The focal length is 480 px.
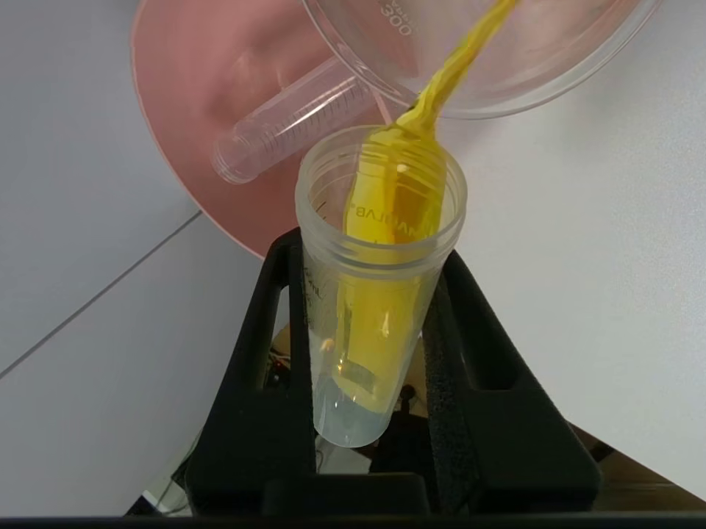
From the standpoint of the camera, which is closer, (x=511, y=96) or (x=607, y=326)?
(x=511, y=96)

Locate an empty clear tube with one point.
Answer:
(289,121)

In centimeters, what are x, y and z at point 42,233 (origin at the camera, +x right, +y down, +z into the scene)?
(-19.8, -2.0, 28.8)

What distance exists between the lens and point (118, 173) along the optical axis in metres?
0.321

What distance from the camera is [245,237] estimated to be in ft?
0.879

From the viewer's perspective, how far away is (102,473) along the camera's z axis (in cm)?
48.8

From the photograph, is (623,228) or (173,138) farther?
(173,138)

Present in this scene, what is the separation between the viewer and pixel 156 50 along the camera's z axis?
21.6 centimetres

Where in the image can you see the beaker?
(496, 66)

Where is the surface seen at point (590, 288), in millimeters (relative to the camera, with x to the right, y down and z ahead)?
(127, 13, 263)

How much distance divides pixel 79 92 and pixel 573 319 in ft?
1.043

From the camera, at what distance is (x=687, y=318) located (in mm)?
244

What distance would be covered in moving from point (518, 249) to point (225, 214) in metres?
0.166

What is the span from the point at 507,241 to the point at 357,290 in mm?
190

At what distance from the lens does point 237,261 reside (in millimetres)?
548

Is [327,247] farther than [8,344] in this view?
No

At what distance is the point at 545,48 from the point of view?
19.6 cm

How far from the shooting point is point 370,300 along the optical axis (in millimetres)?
102
